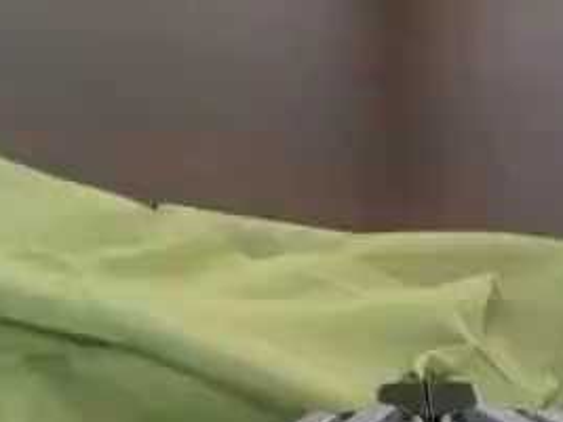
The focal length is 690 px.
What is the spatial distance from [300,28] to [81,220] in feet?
0.78

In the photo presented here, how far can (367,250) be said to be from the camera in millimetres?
312

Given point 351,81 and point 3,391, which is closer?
point 3,391

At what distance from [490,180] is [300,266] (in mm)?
120

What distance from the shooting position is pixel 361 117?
417mm

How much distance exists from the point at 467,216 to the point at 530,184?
0.04 meters

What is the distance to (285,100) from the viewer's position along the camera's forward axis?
44.3 centimetres

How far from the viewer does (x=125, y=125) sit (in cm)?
45.1

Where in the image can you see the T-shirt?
(136, 292)

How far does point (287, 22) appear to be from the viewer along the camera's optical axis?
519 mm

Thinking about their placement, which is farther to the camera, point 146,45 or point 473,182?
point 146,45

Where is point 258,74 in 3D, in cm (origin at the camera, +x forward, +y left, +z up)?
(47.2, 1.4, 9.1)

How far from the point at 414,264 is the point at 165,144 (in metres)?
0.19

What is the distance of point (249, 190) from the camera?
38.3cm

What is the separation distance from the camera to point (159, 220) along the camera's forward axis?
0.35 metres

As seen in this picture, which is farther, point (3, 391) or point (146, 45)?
point (146, 45)

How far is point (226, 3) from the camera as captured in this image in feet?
1.83

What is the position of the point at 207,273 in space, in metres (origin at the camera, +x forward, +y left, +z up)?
(0.319, 0.032, -0.028)
